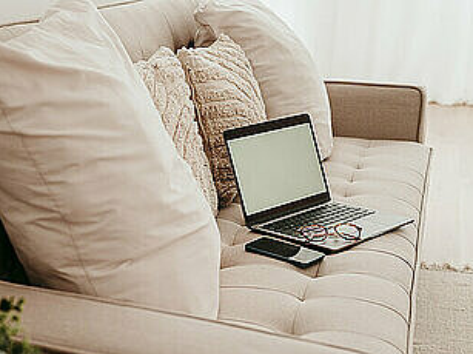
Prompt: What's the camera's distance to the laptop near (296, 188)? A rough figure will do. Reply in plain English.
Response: The laptop near (296, 188) lies at roughly 2.5 m from the camera.

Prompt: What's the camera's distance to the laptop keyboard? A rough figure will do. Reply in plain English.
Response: The laptop keyboard lies at roughly 2.5 m from the camera.

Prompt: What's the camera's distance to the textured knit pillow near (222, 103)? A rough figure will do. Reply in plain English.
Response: The textured knit pillow near (222, 103) lies at roughly 2.5 m from the camera.

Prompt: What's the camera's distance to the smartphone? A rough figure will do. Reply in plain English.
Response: The smartphone lies at roughly 2.3 m from the camera.

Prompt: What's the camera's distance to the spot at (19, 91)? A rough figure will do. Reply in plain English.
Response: The spot at (19, 91) lies at roughly 1.8 m from the camera.

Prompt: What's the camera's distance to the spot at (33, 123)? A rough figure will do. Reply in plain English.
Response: The spot at (33, 123) lies at roughly 1.8 m from the camera.

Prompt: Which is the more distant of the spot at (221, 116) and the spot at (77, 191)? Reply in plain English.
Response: Looking at the spot at (221, 116) and the spot at (77, 191), the one further back is the spot at (221, 116).

